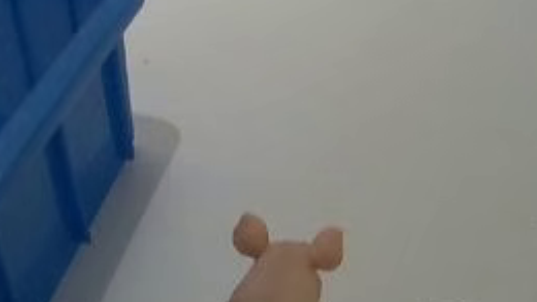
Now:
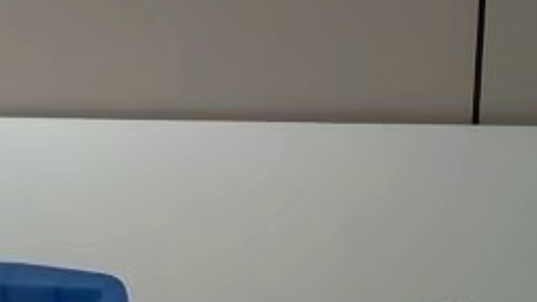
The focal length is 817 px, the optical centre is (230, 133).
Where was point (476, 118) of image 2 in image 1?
out of view
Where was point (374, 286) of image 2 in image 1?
[397, 36]
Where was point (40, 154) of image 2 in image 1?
out of view
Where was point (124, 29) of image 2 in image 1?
out of view
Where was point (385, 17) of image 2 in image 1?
out of view
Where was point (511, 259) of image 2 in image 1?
out of view
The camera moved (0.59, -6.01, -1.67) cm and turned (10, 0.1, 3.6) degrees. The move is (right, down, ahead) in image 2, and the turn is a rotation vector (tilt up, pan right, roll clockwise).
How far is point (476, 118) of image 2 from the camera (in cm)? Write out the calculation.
In image 1: out of view, so can't triangulate
Depth: about 55.3 cm
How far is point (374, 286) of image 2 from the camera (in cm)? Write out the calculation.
In image 1: (397, 36)
Lens distortion: small
Without the rotation = (397, 36) rotated by (-10, -0.1, -3.6) degrees = (393, 169)
Disparity in y = 169 - 286 = -117 px
Pixels from centre = 169 - 133 = 36 px
Depth = (focal length * move down - pixels from centre * move ahead) / disparity = (817 * (-6.01) - 36 * (-1.67)) / (-117) = (-4910.17 - (-60.12)) / (-117) = -4850.05 / (-117) = 41.5 cm
